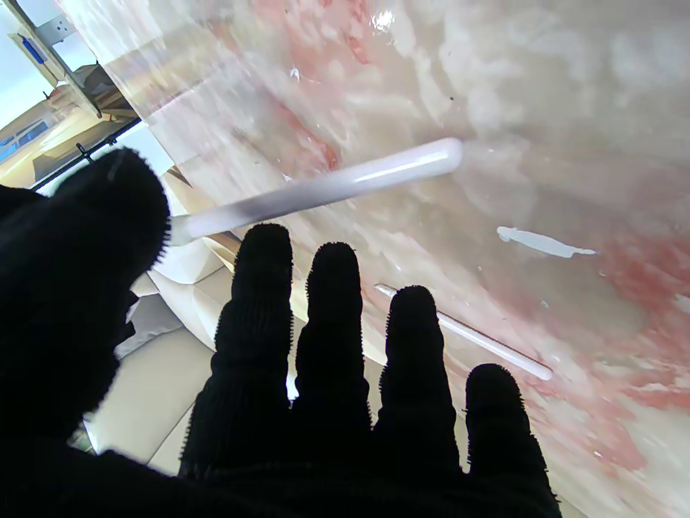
How do the point at column 182, row 101 and the point at column 267, row 131 compare, which is closer to the camera?
=> the point at column 267, row 131
How do the point at column 610, row 21 and the point at column 534, row 251 compare, which is closer to the camera?
=> the point at column 610, row 21
How do the point at column 485, row 73 and the point at column 289, row 110 compare, which is closer to the camera?
=> the point at column 485, row 73
I want to know how far the point at column 629, row 380 is from the camera. Use cm.
=> ~20.7 cm
The point at column 267, row 131 from the point at column 485, row 73, distance in cm?
=> ~20.5 cm
Tell me how far it is between the point at column 289, row 110 and the point at column 629, row 380. Use cm.
=> ~24.8 cm
